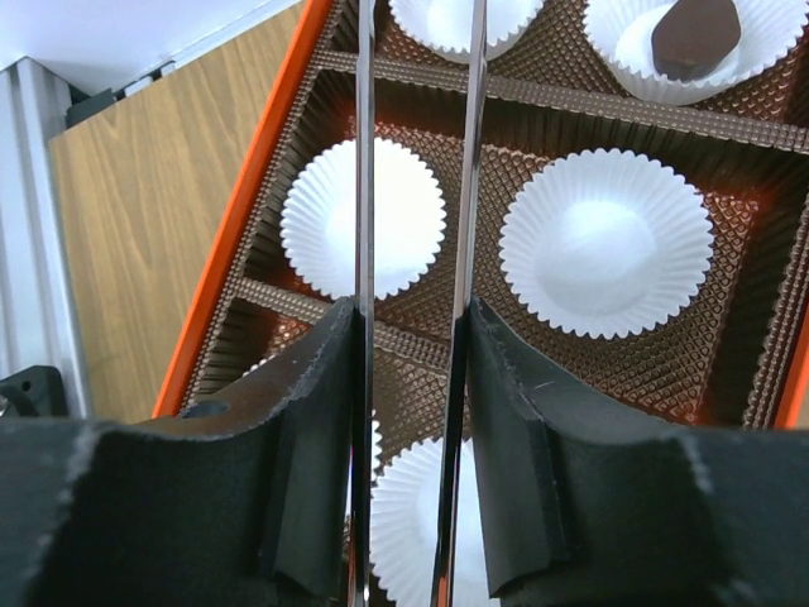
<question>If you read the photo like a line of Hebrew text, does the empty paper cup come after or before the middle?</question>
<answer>before</answer>
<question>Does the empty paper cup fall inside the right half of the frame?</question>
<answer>yes</answer>
